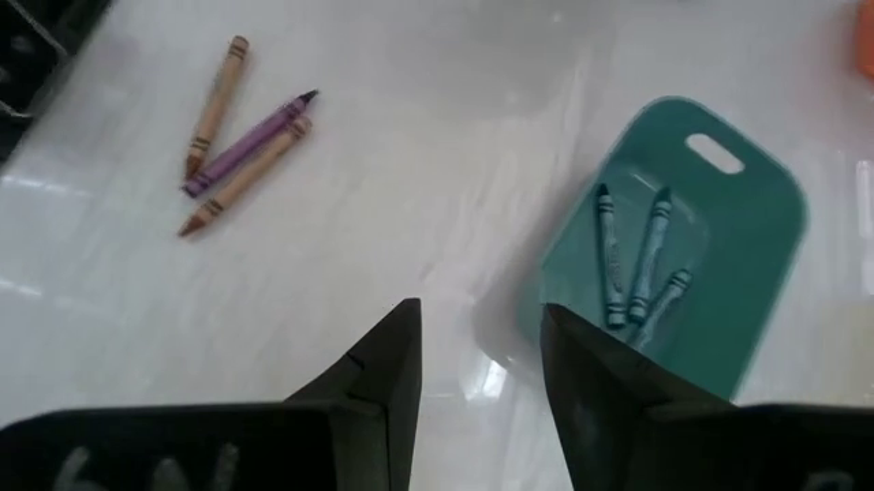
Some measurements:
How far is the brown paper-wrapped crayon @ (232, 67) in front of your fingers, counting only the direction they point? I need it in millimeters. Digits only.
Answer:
175
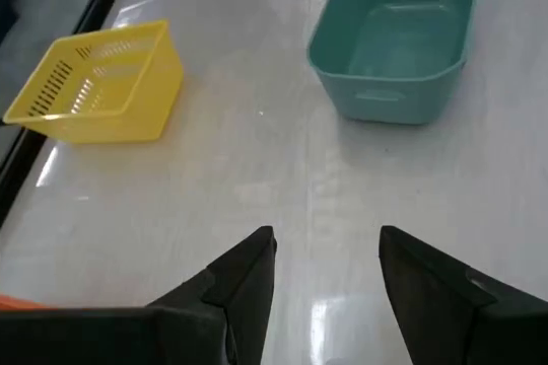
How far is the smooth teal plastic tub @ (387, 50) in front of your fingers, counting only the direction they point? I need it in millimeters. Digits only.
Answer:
213
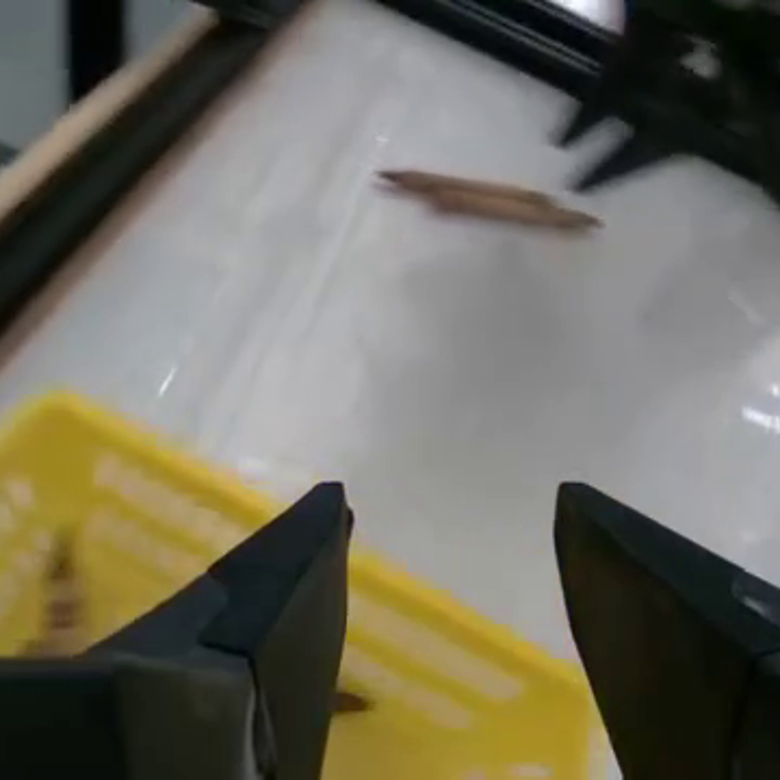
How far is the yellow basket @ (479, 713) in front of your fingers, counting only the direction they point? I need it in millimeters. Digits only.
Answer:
52
